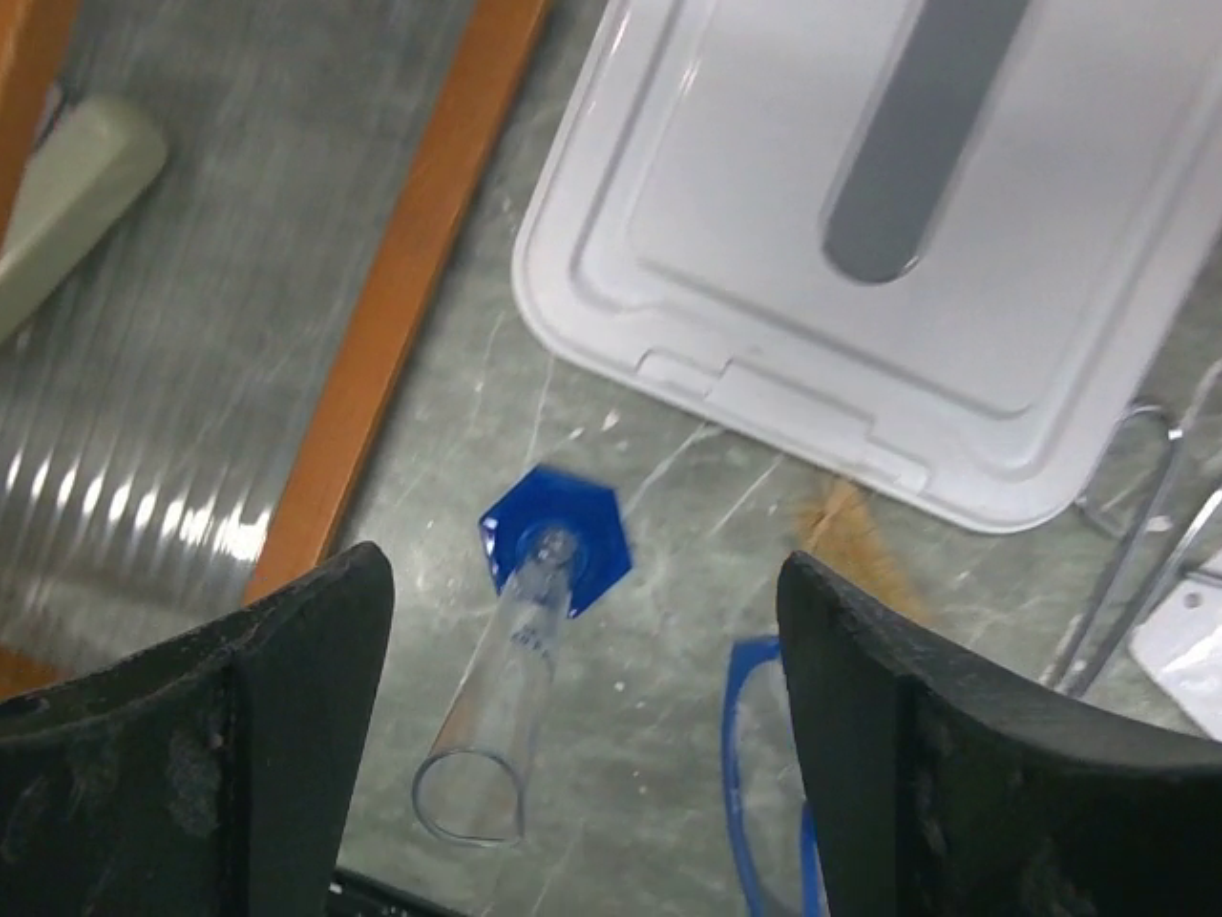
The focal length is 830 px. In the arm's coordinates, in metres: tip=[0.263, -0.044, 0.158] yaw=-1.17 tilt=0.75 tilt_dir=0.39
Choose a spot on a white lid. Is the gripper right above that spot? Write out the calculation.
White lid: pixel (942, 381)
Spot straight below the gripper: (596, 455)
Error right in the image ≈ 0.118 m
Error up in the image ≈ 0.029 m
Image right, in the arm's axes = (cos(yaw), sin(yaw)) = (cos(-1.17), sin(-1.17)) = (0.390, -0.921)
Image up, in the arm's axes = (-sin(yaw), cos(yaw)) = (0.921, 0.390)
Move = error right × image right + error up × image up = 0.118 × (0.390, -0.921) + 0.029 × (0.921, 0.390) = (0.073, -0.097) m
New position = tip + move = (0.263, -0.044) + (0.073, -0.097) = (0.336, -0.141) m
Distance to move = √(0.073² + (-0.097)²) = 0.121 m
Lined up (within 0.02 m)? 0.121 ≥ 0.02, so no
